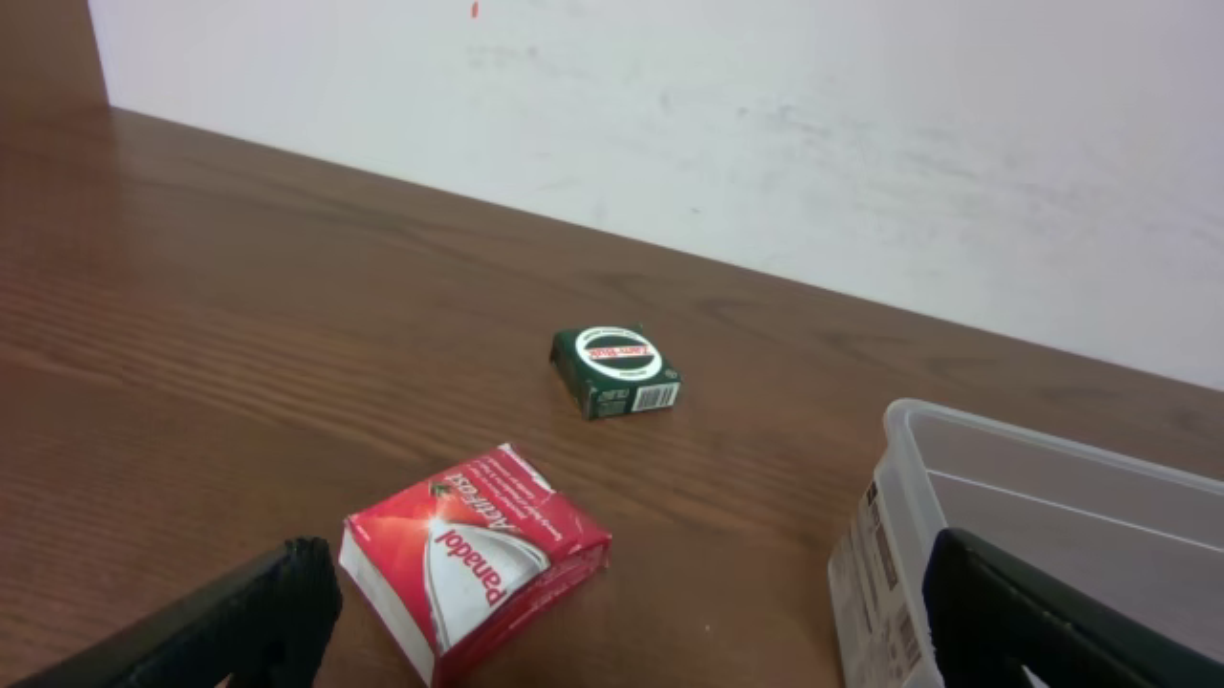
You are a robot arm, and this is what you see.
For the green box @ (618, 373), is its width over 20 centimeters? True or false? False
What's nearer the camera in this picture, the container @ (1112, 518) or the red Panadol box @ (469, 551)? red Panadol box
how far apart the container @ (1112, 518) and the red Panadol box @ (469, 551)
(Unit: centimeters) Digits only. 29.4
